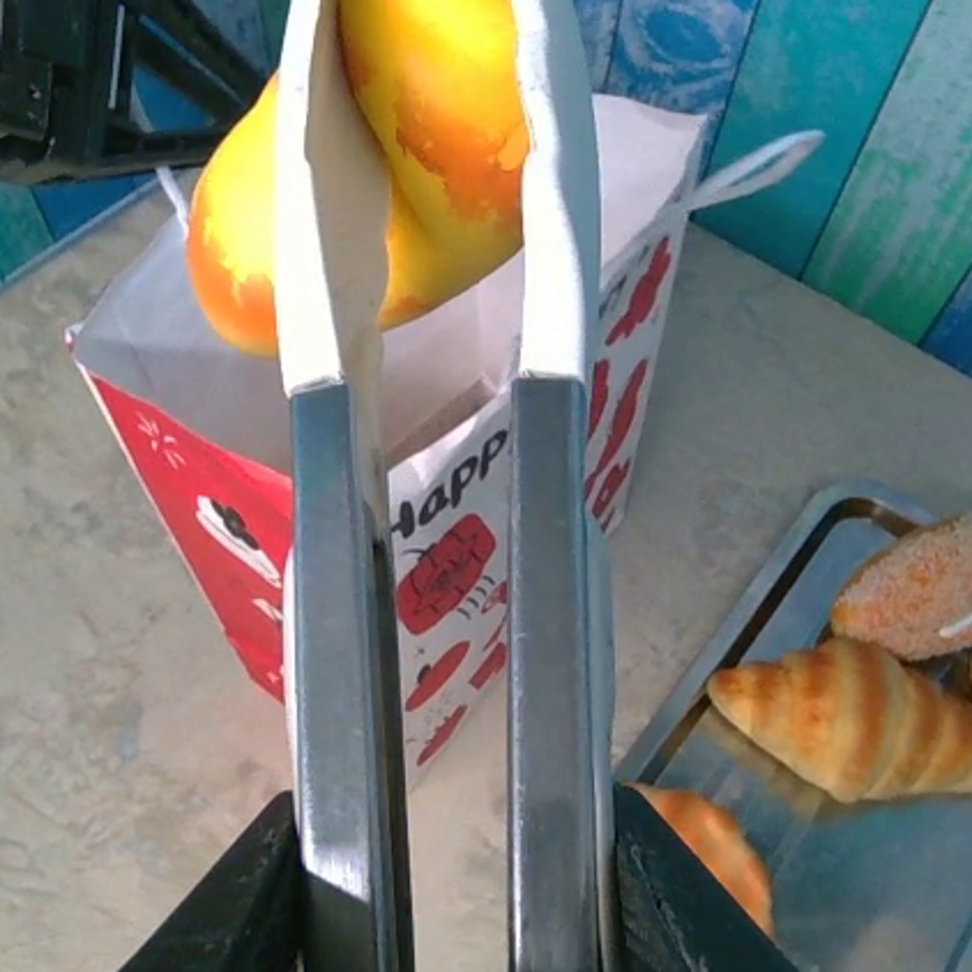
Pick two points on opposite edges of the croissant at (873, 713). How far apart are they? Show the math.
Physical span: about 7.2 cm
Endpoints: (827, 790), (902, 666)
Span in the image = sqrt((902 - 827)^2 + (790 - 666)^2) = 145 px
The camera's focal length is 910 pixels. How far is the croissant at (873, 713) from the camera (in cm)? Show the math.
Depth = focal length * physical span / span in the image = 910 * 7.2 / 145 = 45.2 cm
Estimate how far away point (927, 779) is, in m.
0.43
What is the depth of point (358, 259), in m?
0.11
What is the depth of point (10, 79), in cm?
23.0
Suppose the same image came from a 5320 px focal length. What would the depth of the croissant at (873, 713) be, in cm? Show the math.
Depth = focal length * physical span / span in the image = 5320 * 7.2 / 145 = 264.2 cm
